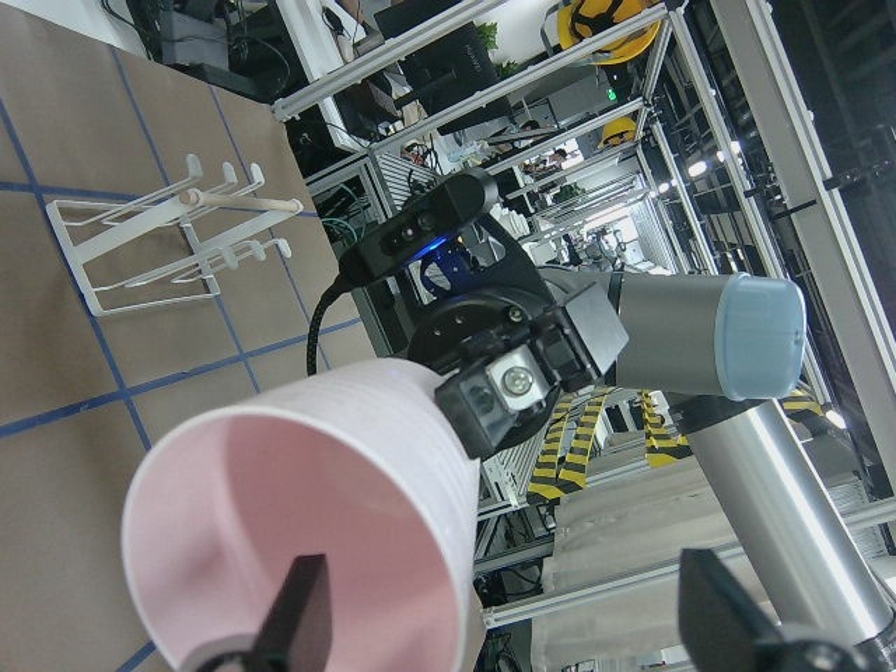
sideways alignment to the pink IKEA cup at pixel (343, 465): Left: 4.8cm
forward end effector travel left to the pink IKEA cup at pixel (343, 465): 5.2cm
